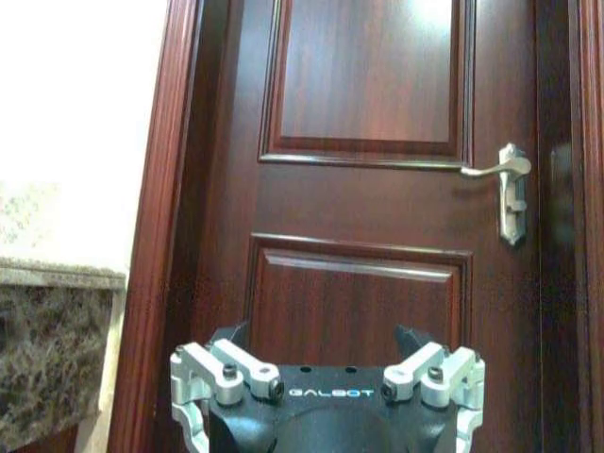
The depth of pixel (296, 246) is 0.652 m.
Pixel (412, 155) lies at roughly 0.637 m from the camera.
Seen from the camera, pixel (124, 121) lies at a depth of 0.646 m.
The vector from pixel (550, 300) to pixel (412, 155) has a length of 0.309 m.
Looking through the camera, pixel (364, 312) is about 0.611 m away.
The vector from pixel (282, 331) to pixel (411, 178) has a length of 0.356 m.
The distance separating pixel (364, 312) and pixel (124, 121) is roughly 0.586 m.
Along the camera's viewing axis, pixel (282, 331) is 0.634 m out.
